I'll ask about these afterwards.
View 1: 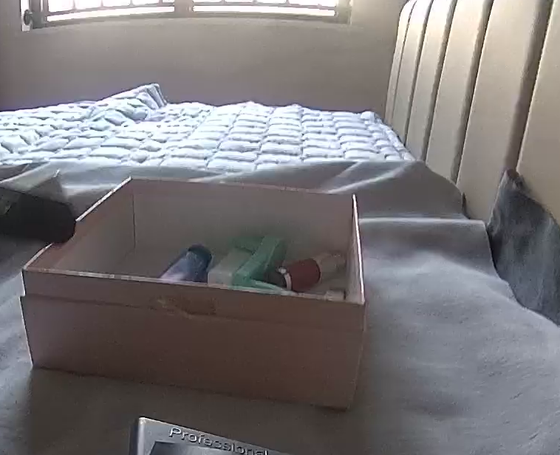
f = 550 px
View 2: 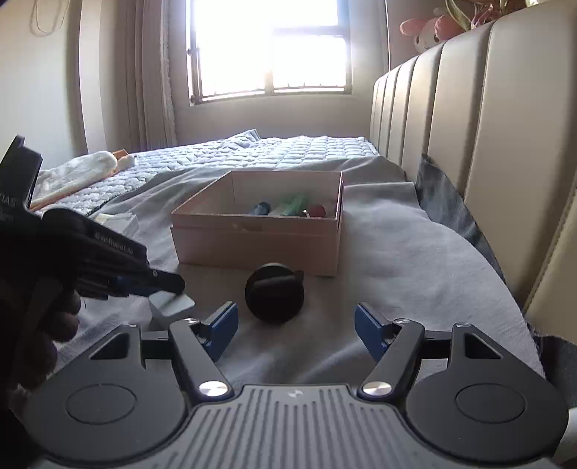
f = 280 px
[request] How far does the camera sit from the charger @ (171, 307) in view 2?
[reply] 21.6 centimeters
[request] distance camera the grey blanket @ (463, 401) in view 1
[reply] 30.9 centimeters
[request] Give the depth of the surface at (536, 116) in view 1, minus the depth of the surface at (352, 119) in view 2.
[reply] -157.5 centimeters
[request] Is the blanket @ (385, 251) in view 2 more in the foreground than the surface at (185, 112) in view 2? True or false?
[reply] true
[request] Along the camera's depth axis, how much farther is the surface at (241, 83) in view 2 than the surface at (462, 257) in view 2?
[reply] 187.4 centimeters
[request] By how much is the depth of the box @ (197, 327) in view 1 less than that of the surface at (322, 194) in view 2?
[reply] 17.1 centimeters
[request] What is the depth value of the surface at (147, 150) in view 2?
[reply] 224.7 centimeters
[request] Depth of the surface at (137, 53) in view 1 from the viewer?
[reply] 221.2 centimeters
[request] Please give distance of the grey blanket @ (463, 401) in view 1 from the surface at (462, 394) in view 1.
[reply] 0.6 centimeters
